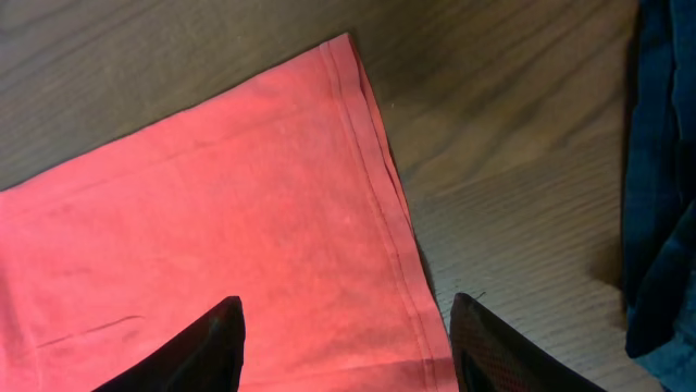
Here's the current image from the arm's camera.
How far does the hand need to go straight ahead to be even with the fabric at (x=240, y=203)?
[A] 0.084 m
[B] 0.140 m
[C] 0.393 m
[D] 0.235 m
[B]
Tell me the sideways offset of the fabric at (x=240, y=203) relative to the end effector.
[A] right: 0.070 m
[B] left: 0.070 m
[B]
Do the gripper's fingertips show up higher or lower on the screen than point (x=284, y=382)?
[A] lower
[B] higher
[B]
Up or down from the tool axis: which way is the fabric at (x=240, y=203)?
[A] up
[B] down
[B]
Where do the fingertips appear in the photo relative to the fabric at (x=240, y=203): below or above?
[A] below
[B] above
[A]
